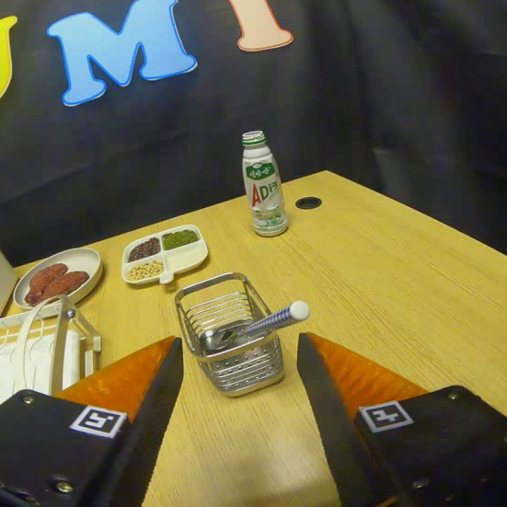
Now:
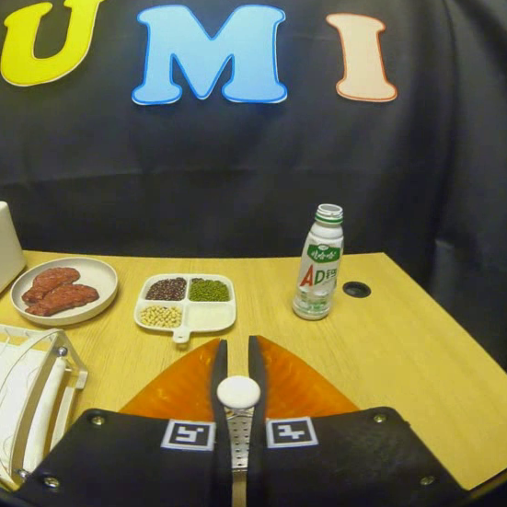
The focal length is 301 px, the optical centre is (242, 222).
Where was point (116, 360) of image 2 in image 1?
[120, 319]
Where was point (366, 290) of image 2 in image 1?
[318, 201]
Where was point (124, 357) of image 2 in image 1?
[126, 314]
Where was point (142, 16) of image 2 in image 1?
[51, 30]
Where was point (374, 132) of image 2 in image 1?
[283, 73]
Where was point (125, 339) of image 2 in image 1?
[122, 300]
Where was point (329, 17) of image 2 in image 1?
out of view
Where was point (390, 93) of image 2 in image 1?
[287, 37]
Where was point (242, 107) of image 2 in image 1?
[161, 82]
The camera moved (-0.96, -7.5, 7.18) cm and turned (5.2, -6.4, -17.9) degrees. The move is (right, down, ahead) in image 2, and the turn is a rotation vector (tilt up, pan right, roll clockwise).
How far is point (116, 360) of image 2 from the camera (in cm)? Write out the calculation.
Same point in image 1: (120, 319)
Lens distortion: too large to triangulate
Depth by eye: about 34.0 cm
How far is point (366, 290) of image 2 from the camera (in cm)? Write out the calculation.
Same point in image 1: (318, 201)
Lens distortion: too large to triangulate
Depth by eye: about 54.5 cm
